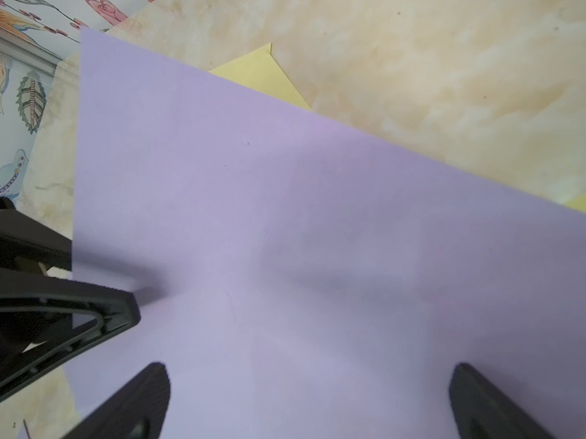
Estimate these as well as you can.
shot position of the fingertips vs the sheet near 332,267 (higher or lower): lower
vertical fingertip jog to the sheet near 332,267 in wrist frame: 14 millimetres up
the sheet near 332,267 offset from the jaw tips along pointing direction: 42 millimetres
